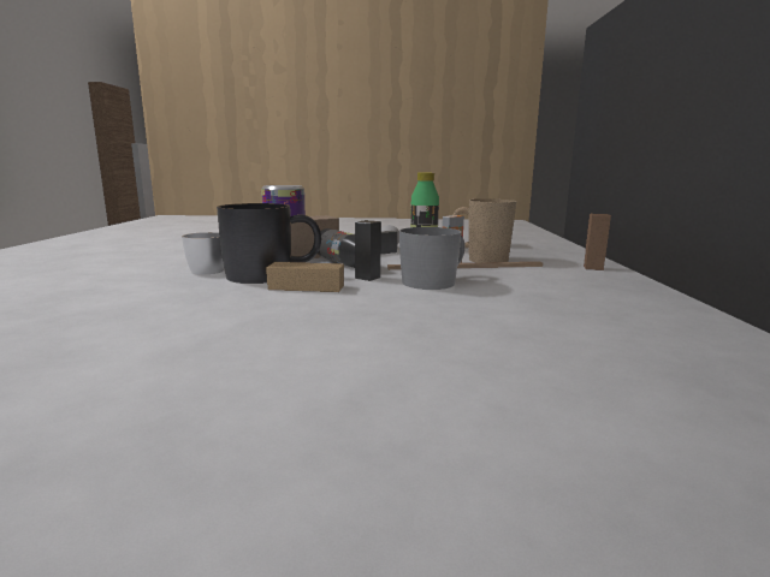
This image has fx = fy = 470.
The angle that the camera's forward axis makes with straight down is 75 deg.
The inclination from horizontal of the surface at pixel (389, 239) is 89 deg.
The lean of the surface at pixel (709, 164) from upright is 0 deg.
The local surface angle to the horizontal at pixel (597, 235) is 89 deg.
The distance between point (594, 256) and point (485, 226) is 16.5 cm.
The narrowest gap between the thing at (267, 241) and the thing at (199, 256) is 0.9 cm.
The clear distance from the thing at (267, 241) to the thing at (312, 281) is 0.6 cm.
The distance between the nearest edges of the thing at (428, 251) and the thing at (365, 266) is 2.8 cm.
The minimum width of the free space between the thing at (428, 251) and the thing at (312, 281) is 7.3 cm.
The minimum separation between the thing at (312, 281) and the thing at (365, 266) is 3.8 cm.
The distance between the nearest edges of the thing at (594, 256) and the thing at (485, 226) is 10.7 cm.
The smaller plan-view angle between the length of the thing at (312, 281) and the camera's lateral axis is 5 deg.
